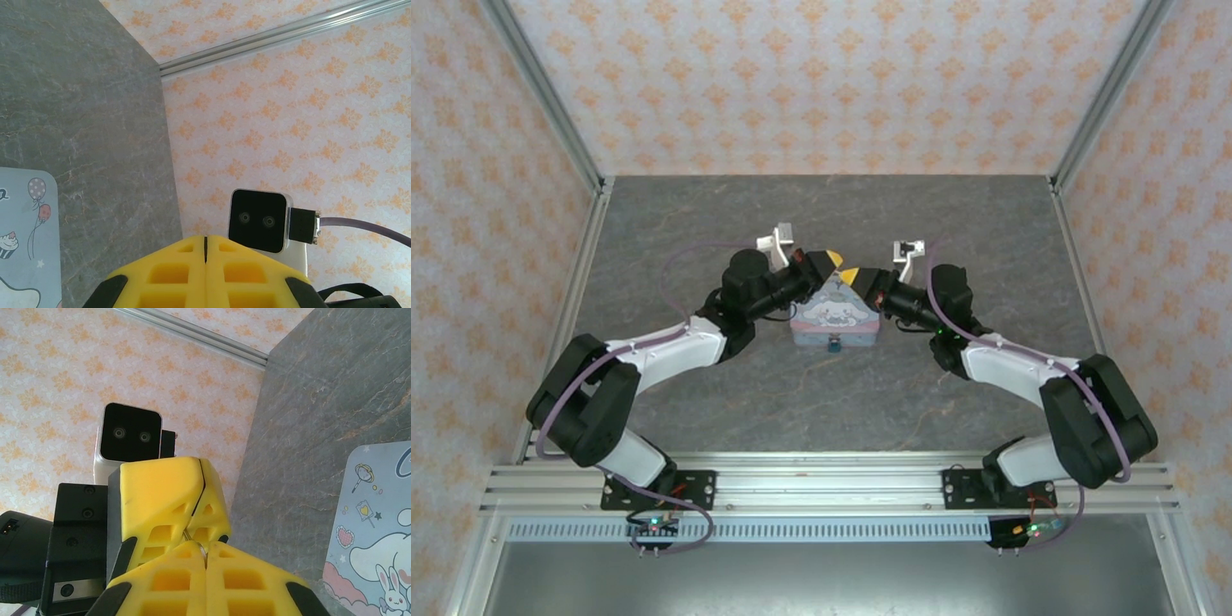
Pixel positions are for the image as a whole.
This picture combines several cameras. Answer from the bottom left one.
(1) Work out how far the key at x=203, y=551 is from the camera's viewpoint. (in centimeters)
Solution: The depth is 8.2 centimeters.
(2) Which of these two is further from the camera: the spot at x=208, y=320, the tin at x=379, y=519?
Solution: The more distant is the spot at x=208, y=320.
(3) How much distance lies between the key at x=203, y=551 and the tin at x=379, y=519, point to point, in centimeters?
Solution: Looks like 15.9 centimeters.
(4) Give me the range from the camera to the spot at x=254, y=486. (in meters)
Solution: About 0.582 meters.
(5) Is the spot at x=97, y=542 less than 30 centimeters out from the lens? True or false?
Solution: True.
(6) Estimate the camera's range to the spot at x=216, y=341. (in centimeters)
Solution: I'd say 75.3 centimeters.
